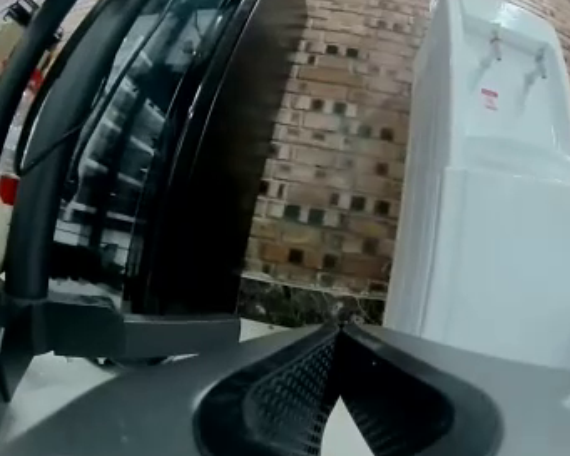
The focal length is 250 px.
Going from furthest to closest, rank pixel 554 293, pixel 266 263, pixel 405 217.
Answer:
pixel 266 263
pixel 405 217
pixel 554 293

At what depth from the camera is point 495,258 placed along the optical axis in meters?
0.29

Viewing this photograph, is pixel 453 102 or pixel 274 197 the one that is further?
pixel 274 197

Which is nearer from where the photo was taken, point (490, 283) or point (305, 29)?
point (490, 283)

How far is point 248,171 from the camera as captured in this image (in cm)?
60.3

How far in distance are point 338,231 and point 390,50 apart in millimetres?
669

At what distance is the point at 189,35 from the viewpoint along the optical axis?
1.133ft

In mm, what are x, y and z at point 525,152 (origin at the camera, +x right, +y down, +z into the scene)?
(362, -112, 266)

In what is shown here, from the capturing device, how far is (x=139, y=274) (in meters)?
0.33

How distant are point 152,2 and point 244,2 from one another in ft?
0.60

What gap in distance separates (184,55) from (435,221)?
1.532ft

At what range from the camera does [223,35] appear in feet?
1.14

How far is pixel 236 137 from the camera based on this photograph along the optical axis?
1.631 feet

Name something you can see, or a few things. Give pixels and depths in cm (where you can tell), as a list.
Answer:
- dispenser (493,202): 29.2 cm
- black glass-front cabinet (184,102)

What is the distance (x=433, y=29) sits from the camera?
40.6cm

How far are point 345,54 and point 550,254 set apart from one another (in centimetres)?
83.7

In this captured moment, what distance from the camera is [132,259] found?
332 millimetres

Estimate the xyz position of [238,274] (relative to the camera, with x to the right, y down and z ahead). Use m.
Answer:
(-0.126, 0.125, 0.680)
